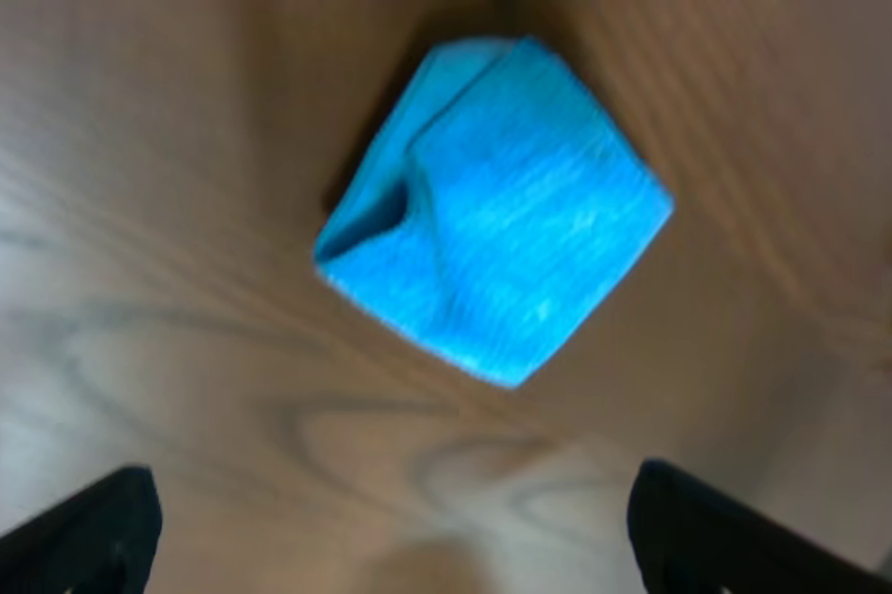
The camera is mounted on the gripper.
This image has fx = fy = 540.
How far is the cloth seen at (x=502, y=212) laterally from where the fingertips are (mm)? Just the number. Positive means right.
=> 52
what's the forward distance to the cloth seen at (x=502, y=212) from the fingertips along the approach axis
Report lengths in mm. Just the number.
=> 156
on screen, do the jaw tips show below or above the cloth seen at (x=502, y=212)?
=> below
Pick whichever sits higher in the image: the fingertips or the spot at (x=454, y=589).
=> the fingertips
